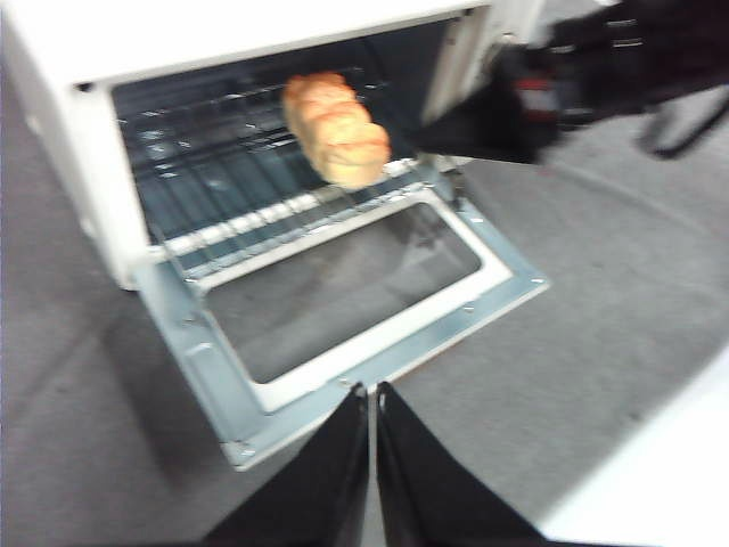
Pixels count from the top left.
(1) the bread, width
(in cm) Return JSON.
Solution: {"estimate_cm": 6.2}
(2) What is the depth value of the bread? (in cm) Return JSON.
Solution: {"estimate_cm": 40.0}
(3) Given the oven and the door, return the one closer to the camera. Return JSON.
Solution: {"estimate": "oven"}
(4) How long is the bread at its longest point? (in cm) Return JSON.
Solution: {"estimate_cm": 11.7}
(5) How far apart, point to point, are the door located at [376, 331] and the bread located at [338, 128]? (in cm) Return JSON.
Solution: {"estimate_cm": 15.9}
